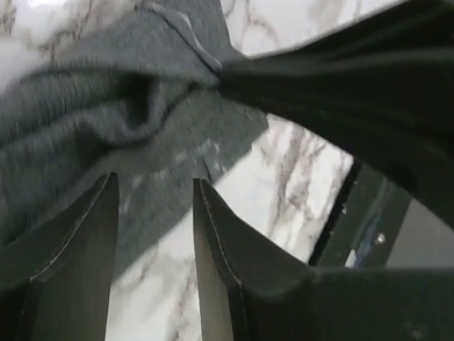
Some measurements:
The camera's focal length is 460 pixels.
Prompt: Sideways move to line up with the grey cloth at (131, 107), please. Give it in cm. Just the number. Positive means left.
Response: 0.9

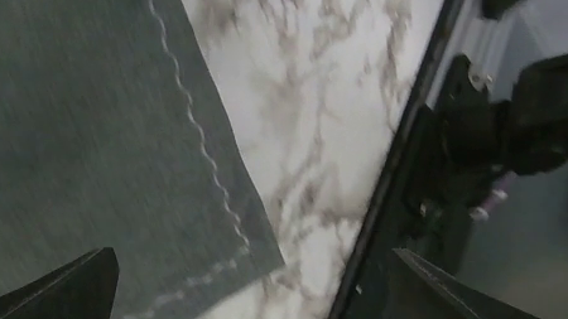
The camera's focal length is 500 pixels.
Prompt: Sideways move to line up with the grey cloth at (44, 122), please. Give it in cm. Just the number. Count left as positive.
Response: 11.3

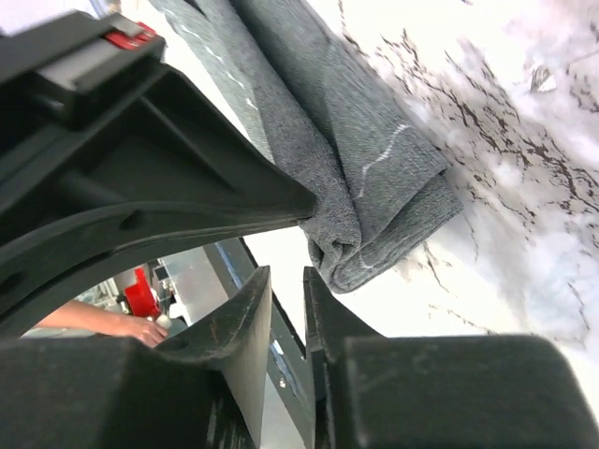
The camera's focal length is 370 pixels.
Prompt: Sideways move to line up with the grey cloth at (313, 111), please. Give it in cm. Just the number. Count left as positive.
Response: -1.2

